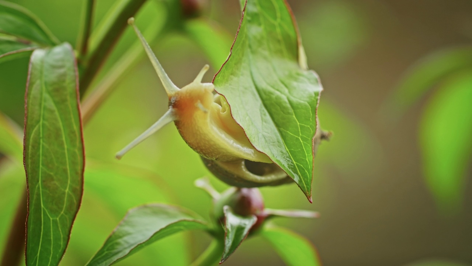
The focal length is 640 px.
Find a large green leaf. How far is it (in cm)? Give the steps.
Position in the image: (52, 153)
Opposite edges: (47, 265), (54, 47)
Apparent size = √((54 - 47)² + (265 - 47)²) = 218 px
True size ≈ 3.8 cm
Distance from the camera = focal length × true size / apparent size = 640 × 3.8 / 218 = 11.2 cm
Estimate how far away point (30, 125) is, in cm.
11.1
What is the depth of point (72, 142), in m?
0.112
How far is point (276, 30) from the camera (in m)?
0.119
